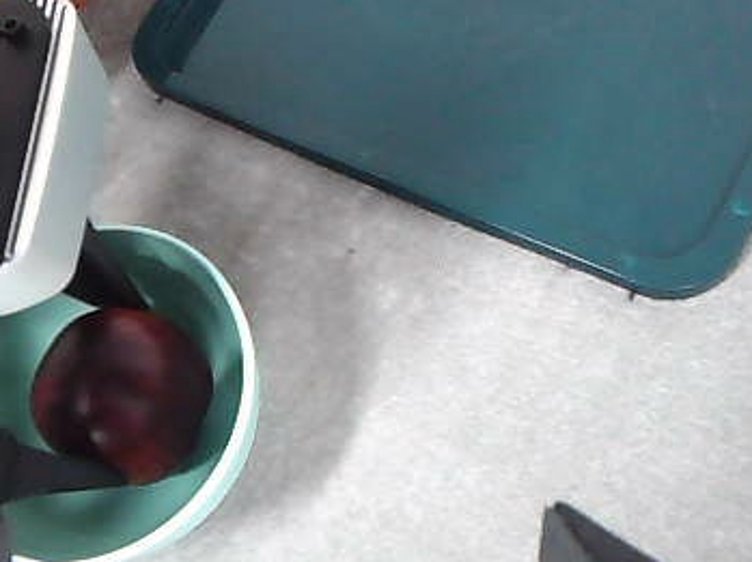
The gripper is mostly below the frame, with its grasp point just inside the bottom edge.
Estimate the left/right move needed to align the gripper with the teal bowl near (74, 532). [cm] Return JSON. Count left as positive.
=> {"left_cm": 6.7}
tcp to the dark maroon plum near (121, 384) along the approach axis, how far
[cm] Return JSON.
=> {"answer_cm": 18.3}
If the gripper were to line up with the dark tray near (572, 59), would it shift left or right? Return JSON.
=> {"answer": "right"}
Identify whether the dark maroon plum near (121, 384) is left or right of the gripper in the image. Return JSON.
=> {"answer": "left"}
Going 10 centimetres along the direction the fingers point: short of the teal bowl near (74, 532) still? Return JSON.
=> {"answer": true}
